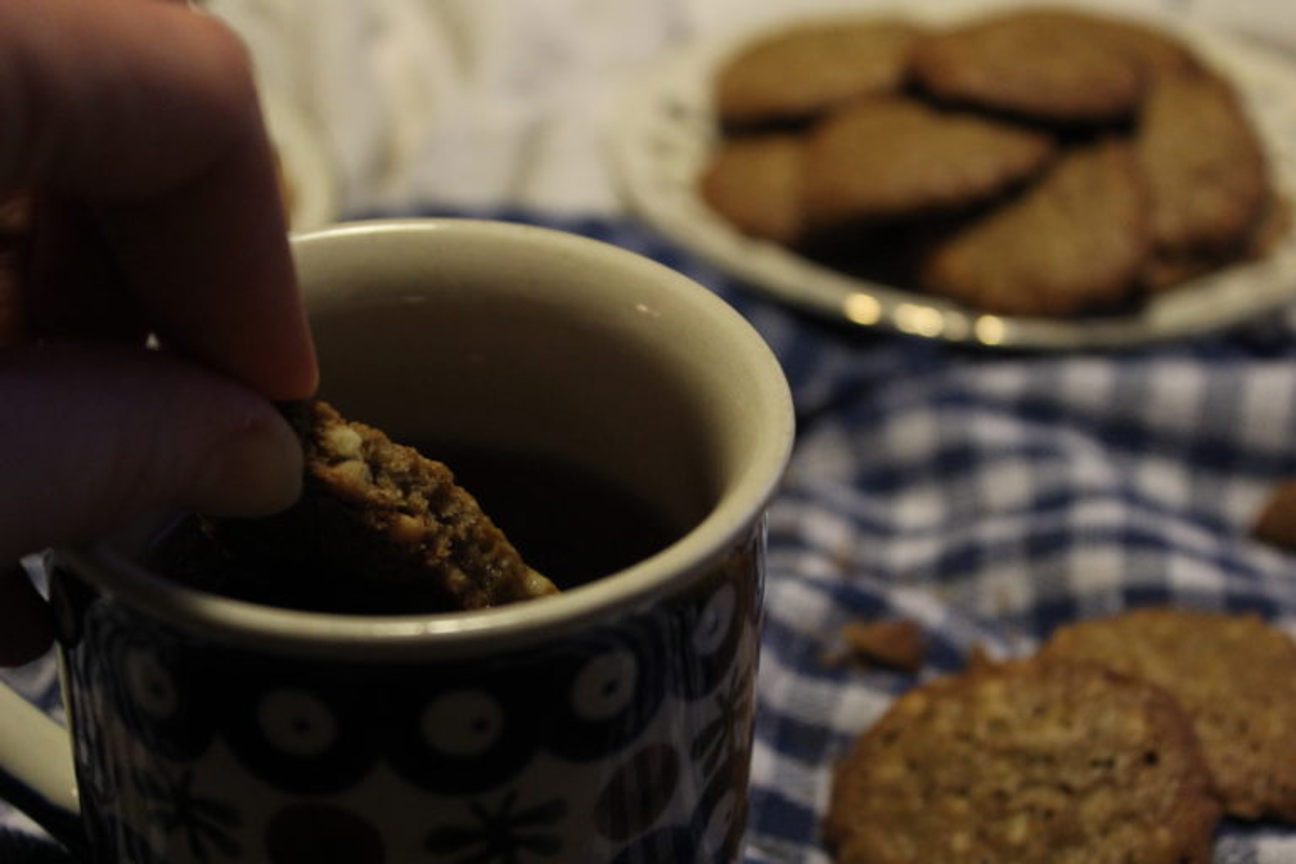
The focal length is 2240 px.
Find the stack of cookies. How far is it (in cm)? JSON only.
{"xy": [993, 156], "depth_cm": 55.5}
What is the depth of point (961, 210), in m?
0.553
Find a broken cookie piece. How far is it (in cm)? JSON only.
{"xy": [382, 530], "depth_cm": 25.4}
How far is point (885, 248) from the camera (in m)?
0.575
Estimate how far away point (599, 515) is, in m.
0.306
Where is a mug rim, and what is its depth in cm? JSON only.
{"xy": [517, 613], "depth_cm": 23.9}
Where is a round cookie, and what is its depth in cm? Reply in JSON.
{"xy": [912, 161], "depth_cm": 55.6}
